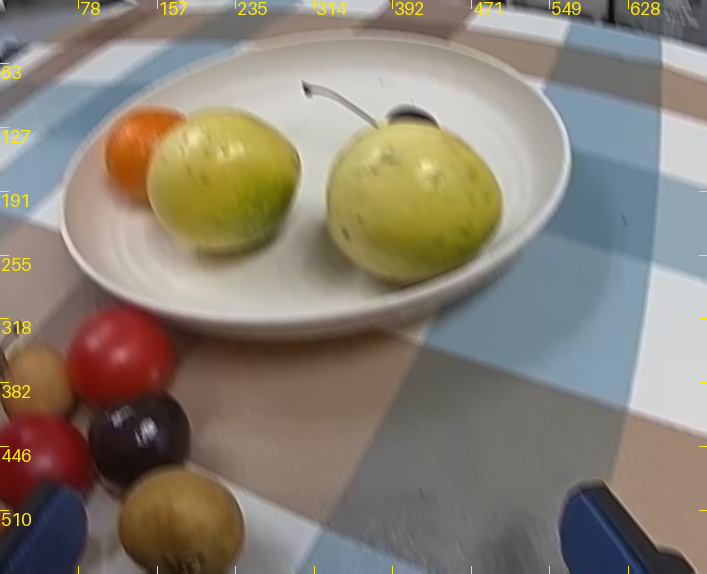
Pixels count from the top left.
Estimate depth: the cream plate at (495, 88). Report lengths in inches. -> 9.8
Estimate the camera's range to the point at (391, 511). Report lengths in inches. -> 5.5
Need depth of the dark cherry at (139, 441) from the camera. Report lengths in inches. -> 5.4
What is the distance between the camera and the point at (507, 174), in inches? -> 8.8
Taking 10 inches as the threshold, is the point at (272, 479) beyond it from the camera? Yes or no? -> No.
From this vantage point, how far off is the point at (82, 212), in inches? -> 8.3
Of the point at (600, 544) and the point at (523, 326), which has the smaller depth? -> point at (600, 544)
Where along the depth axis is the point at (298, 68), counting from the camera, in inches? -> 11.4
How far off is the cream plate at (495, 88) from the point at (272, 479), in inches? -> 7.6
